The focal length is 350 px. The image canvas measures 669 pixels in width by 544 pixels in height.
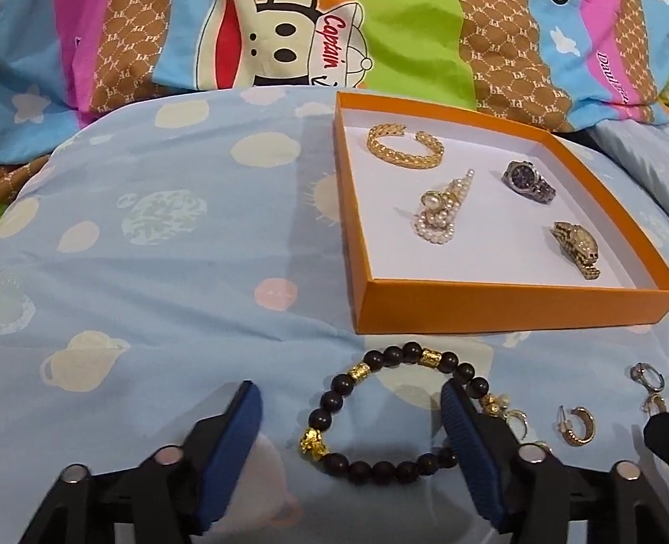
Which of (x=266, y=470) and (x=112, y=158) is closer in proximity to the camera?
(x=266, y=470)

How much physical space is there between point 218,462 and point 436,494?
0.075 m

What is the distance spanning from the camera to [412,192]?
218 mm

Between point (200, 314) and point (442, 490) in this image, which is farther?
point (200, 314)

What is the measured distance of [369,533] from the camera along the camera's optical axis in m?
0.091

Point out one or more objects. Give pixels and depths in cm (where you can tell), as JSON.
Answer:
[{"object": "gold cuff", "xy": [404, 146], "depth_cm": 26.2}, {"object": "light blue patterned cloth", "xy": [119, 276], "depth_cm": 15.3}, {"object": "dark bead bracelet", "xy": [349, 464]}, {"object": "gold watch", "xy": [575, 247], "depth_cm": 18.4}, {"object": "striped cartoon bedsheet", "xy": [233, 6], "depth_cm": 32.5}, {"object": "orange box", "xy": [514, 302], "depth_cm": 12.9}]

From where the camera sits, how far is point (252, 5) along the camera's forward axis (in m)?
0.317

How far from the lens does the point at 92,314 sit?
0.447 ft

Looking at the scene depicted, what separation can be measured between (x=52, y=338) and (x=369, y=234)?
16.9cm

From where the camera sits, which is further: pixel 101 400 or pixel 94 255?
pixel 94 255

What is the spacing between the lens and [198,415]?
0.114m

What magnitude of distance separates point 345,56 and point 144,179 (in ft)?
1.006

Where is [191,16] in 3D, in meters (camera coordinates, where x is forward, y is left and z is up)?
(0.334, 0.183, 0.326)

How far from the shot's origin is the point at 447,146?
27.4cm

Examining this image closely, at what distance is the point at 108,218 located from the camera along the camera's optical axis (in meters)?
0.181

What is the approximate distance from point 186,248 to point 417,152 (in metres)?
0.183

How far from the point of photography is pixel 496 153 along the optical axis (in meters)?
0.283

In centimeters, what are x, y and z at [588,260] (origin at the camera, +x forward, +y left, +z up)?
(17.9, -15.8, 1.0)
